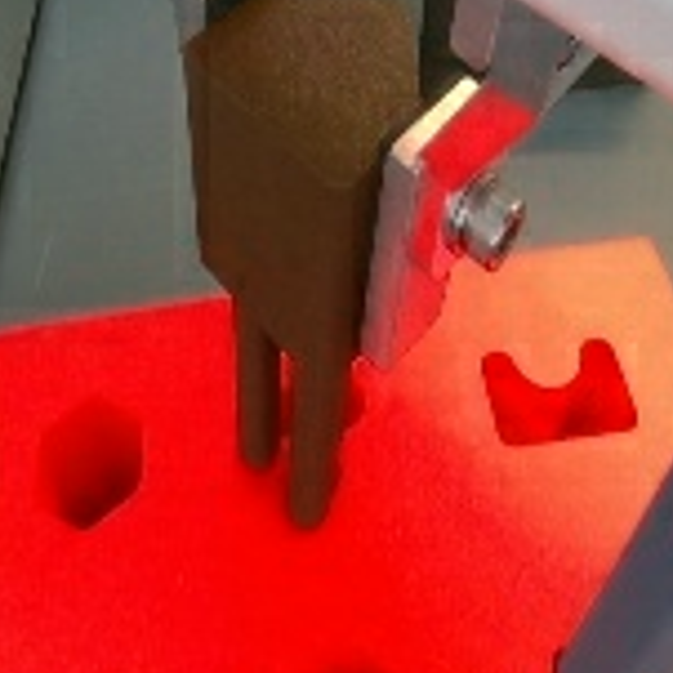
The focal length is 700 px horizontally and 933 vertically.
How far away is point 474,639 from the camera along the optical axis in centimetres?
18.0

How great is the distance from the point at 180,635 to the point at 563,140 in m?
0.262

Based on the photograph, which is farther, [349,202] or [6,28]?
[6,28]

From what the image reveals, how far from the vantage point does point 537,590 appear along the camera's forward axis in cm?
18.6

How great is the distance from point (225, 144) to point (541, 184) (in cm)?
23.9

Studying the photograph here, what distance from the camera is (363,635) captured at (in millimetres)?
180

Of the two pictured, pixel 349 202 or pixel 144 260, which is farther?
pixel 144 260

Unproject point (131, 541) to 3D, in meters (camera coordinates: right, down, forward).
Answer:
(-0.058, 0.043, 0.191)

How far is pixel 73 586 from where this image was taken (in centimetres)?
18.4

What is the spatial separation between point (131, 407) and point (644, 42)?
0.175 metres

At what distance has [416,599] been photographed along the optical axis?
184 mm

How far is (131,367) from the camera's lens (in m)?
0.220

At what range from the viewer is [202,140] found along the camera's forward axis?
0.132 metres

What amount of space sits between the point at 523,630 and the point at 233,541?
0.078m

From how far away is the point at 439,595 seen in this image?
0.608 ft

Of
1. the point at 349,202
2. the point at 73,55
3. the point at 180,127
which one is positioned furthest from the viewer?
the point at 73,55

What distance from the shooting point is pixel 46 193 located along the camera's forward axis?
0.332 meters

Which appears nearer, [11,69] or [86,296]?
[86,296]

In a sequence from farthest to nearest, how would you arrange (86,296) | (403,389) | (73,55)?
(73,55) → (86,296) → (403,389)

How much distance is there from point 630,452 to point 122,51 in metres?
0.309

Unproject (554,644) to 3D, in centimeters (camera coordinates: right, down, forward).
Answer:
(5.5, 5.9, 17.9)

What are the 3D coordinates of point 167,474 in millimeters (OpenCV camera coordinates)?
(-50, 31, 201)

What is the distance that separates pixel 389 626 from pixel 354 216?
3.84 inches
